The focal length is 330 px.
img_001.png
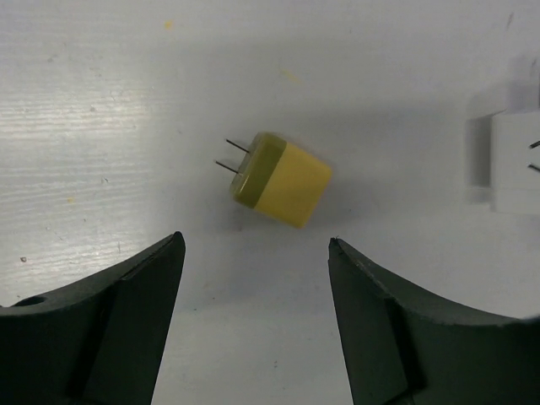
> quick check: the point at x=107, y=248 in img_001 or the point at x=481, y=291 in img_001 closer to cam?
The point at x=107, y=248 in img_001
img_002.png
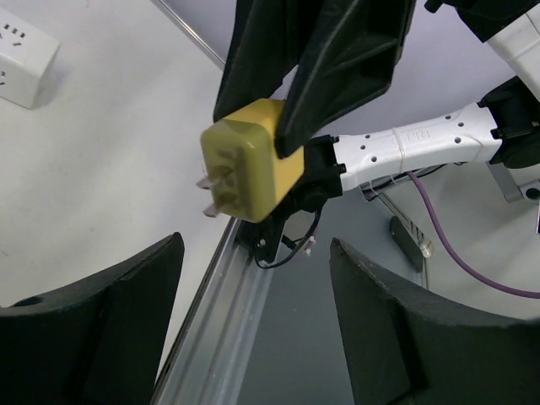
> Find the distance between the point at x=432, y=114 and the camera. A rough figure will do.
68 centimetres
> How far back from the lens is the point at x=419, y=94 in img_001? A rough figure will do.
21 centimetres
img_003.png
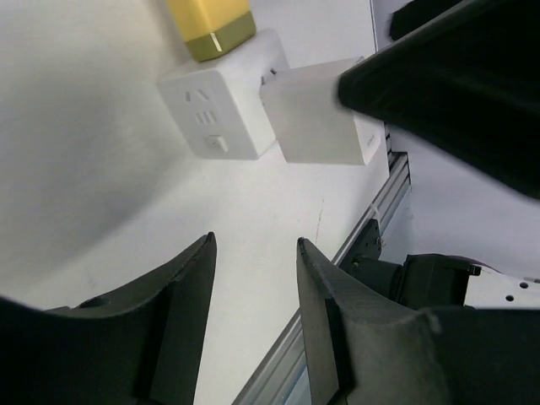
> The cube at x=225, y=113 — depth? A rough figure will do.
19 centimetres
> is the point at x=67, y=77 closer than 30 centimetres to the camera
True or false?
True
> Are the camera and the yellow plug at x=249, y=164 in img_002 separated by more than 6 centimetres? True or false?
True
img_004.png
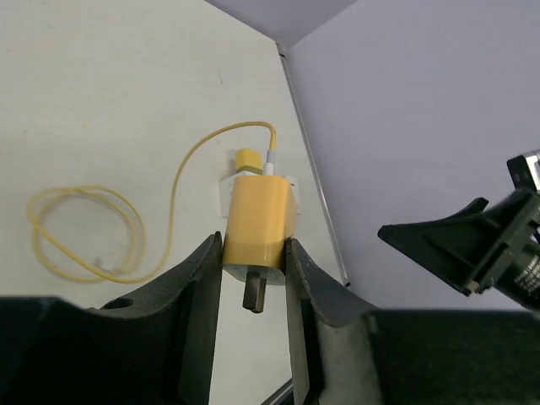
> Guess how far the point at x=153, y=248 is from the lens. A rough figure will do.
40 centimetres
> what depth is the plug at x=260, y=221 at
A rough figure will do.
15 centimetres
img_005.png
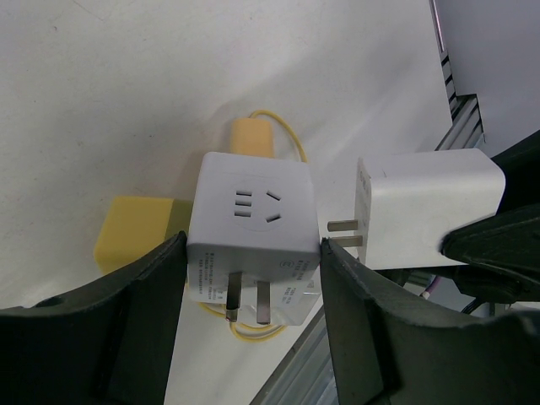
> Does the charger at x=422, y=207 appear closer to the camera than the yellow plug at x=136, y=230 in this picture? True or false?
True
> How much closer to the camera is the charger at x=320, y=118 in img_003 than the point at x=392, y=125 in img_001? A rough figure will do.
3 centimetres
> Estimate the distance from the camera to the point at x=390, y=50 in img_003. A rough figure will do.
11 centimetres
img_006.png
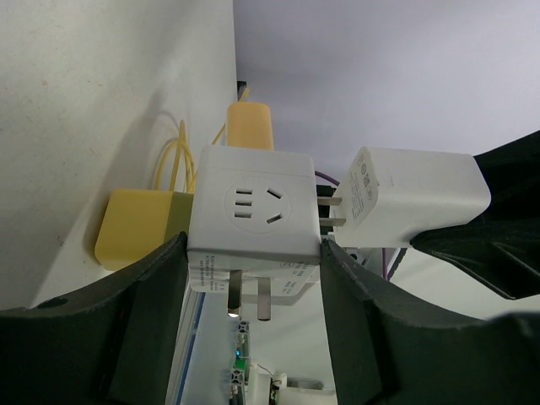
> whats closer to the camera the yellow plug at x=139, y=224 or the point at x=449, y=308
The yellow plug at x=139, y=224
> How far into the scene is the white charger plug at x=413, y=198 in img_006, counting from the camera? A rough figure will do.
14 centimetres
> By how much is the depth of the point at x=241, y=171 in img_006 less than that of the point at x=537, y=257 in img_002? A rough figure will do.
67 centimetres
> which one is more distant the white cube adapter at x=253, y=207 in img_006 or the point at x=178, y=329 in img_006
The point at x=178, y=329 in img_006
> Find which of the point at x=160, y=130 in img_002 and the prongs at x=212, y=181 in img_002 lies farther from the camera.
The point at x=160, y=130 in img_002
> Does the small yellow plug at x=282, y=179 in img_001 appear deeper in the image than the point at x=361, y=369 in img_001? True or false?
True
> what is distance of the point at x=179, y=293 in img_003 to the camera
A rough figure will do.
9 centimetres
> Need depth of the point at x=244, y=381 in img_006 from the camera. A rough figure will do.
79 centimetres
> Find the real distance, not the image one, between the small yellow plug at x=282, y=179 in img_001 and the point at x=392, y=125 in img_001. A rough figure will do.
9 centimetres
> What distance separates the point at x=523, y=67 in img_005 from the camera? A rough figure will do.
46 centimetres
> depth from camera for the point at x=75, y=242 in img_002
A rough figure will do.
33 centimetres
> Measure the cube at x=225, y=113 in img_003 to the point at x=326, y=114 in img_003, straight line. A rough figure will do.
6 centimetres
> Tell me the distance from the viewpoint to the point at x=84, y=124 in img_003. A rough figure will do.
18 centimetres
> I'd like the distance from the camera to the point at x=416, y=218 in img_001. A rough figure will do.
23 centimetres
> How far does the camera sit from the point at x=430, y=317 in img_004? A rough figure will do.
4 centimetres
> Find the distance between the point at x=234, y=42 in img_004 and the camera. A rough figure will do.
67 centimetres
